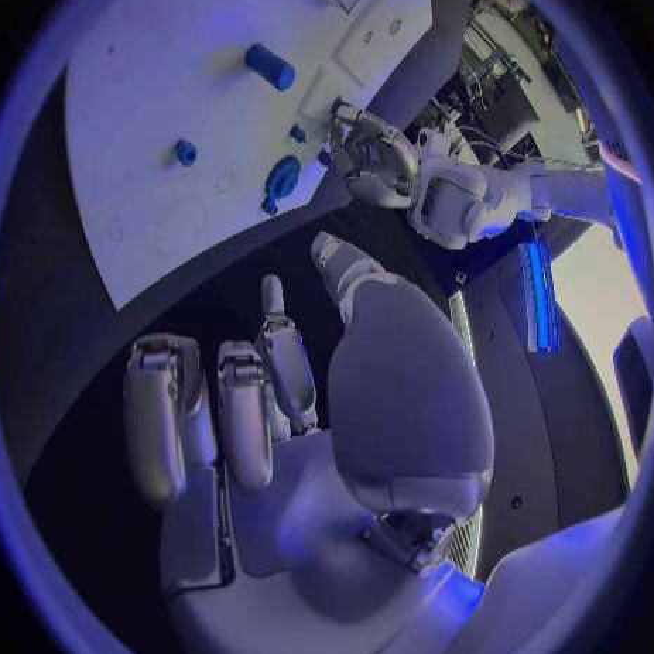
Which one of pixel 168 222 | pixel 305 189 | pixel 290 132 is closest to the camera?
pixel 168 222

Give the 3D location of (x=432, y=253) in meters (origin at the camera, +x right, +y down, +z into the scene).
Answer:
(1.445, -0.794, 2.289)

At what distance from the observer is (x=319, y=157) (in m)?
0.270

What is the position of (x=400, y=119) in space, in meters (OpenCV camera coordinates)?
(0.214, -0.473, 0.395)

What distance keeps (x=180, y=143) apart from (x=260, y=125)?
8.9cm

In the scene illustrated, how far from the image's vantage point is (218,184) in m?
0.155

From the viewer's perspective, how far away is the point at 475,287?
219.1 cm

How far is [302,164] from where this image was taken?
258 mm

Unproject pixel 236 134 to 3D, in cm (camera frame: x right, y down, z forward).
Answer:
(-8.1, -14.0, 12.7)

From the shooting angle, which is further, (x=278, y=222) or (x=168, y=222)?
(x=278, y=222)

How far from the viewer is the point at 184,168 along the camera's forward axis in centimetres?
10.4

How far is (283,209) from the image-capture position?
0.328m

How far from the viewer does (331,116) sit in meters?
0.197

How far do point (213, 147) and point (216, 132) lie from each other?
13 millimetres

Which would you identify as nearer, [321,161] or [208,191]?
[208,191]

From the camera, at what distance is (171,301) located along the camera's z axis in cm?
22.0

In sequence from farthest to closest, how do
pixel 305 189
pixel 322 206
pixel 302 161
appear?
pixel 322 206 → pixel 305 189 → pixel 302 161

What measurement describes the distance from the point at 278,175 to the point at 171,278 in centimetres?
18.2

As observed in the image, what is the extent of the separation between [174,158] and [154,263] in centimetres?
10.1

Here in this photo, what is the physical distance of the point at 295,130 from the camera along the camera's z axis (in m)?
0.178

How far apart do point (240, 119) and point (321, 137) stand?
16.1cm

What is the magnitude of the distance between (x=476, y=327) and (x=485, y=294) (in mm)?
441

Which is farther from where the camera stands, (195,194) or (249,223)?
(249,223)
